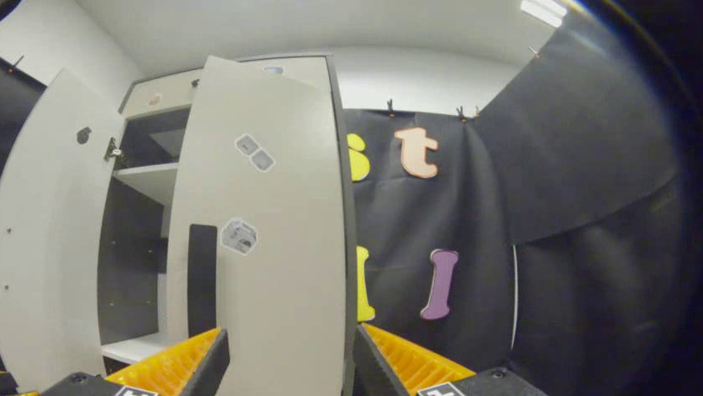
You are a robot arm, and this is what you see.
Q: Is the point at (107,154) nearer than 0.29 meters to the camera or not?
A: no
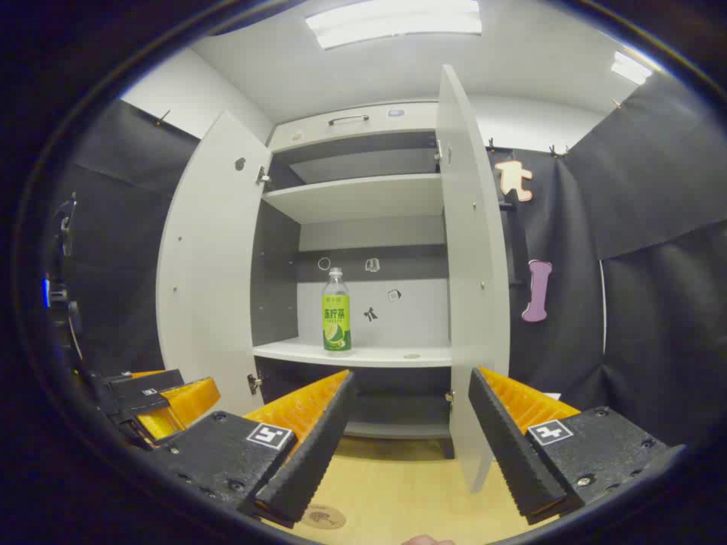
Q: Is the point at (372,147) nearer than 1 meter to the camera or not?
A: yes
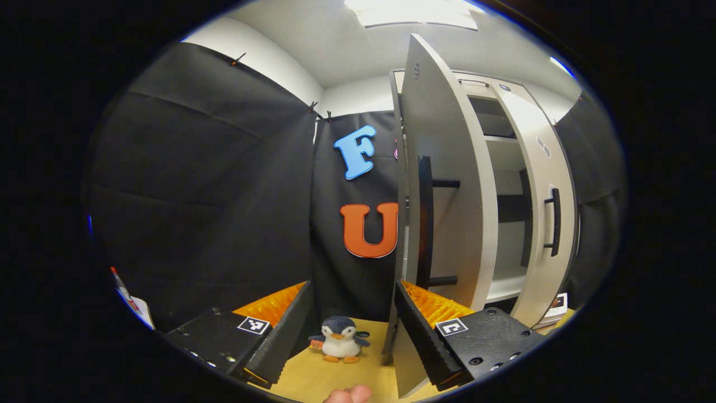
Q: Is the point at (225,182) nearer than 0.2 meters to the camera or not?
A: no
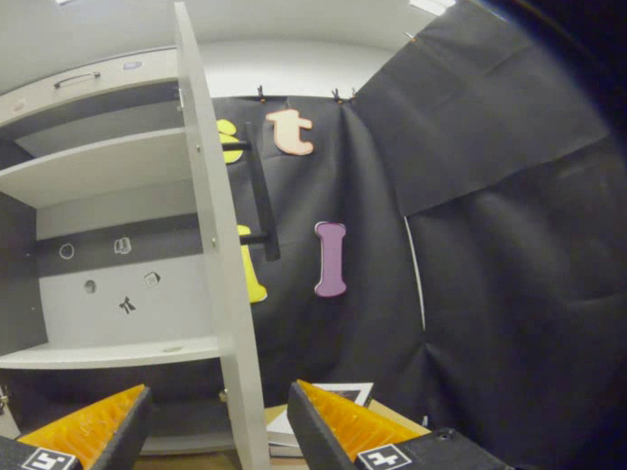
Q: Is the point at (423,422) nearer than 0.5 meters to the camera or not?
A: no
